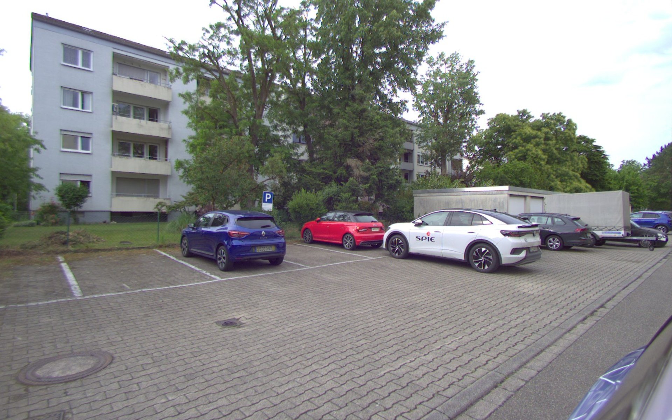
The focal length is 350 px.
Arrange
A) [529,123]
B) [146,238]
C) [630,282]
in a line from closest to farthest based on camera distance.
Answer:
[630,282] → [146,238] → [529,123]

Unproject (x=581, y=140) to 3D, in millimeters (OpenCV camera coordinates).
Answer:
(33079, -8386, 45939)

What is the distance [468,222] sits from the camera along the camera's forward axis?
931cm

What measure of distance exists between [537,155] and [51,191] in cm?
4347

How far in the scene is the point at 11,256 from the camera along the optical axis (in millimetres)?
9430

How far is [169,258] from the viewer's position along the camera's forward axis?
33.0 feet

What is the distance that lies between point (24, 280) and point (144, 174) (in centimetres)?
2219

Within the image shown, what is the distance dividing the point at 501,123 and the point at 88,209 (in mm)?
43688

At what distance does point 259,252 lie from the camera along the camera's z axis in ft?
28.2

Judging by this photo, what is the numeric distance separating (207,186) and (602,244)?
60.1 feet

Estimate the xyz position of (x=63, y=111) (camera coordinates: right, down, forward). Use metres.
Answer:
(-17.75, -6.02, 22.97)

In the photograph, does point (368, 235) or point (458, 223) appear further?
point (368, 235)

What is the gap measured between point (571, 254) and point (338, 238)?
8.45m

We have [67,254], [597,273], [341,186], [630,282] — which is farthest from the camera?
[341,186]

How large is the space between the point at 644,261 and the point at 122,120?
29.3 meters

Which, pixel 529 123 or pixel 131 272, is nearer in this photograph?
pixel 131 272

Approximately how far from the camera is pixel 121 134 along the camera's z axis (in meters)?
26.1

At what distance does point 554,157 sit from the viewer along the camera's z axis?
3976cm

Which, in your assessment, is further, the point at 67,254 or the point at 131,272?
the point at 67,254

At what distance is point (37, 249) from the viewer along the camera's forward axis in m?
10.2

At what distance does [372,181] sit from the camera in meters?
18.1

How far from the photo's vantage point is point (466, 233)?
9.27 m

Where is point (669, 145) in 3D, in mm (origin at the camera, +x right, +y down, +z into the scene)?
(73799, -12763, 75849)
